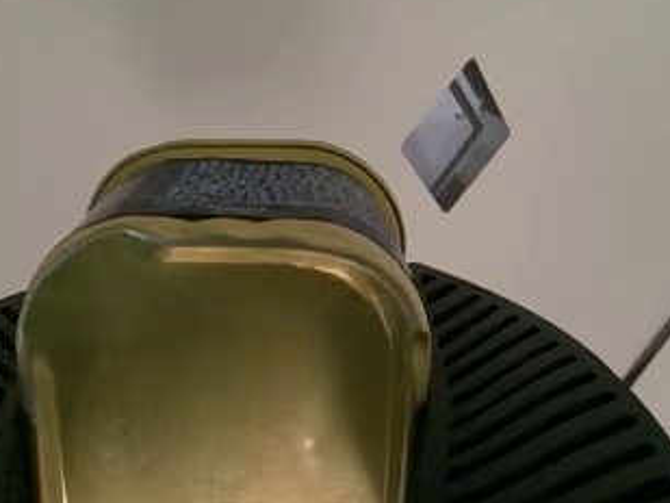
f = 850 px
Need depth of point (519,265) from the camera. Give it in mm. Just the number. 490
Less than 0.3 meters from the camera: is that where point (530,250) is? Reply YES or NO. NO
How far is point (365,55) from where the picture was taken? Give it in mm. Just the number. 329
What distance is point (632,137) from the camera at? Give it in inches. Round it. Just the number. 20
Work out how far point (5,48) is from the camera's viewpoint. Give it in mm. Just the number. 232
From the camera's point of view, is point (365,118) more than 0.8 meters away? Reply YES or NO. NO
